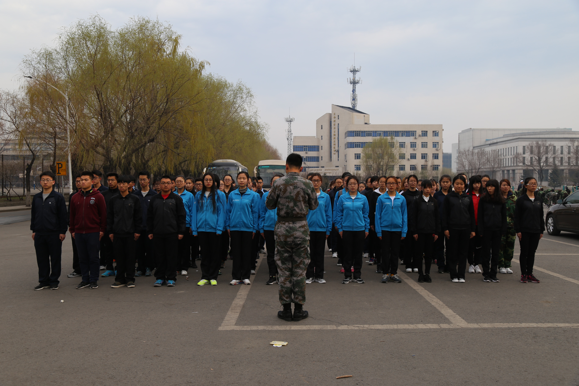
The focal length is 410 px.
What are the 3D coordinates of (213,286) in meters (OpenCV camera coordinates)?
(-1.30, 1.59, 7.00)

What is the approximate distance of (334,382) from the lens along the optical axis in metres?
3.46

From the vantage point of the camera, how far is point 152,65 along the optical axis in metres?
21.3

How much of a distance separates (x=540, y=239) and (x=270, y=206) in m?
8.36

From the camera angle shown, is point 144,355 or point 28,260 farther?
point 28,260

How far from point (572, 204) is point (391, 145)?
60298 millimetres

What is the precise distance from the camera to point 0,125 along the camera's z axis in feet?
110

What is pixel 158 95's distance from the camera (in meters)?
22.0

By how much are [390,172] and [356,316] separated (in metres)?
71.7

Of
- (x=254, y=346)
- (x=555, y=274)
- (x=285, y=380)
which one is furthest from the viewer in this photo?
(x=555, y=274)

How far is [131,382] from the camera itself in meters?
3.47

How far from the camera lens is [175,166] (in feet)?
86.3

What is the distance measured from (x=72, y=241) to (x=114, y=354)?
18.3 feet

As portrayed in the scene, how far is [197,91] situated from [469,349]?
21601 mm

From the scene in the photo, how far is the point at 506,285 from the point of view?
22.9 feet

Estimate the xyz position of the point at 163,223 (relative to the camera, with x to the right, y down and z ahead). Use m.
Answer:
(-2.15, 0.52, 7.03)

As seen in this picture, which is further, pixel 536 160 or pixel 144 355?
pixel 536 160

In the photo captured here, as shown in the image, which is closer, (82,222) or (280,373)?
(280,373)

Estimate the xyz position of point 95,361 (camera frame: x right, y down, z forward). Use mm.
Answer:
(-1854, 1604, 3912)

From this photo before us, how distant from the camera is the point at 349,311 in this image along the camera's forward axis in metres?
5.49

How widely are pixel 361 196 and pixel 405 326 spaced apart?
2.90 meters

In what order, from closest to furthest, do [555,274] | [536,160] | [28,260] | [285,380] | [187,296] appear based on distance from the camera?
[285,380]
[187,296]
[555,274]
[28,260]
[536,160]

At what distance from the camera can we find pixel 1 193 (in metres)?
55.9
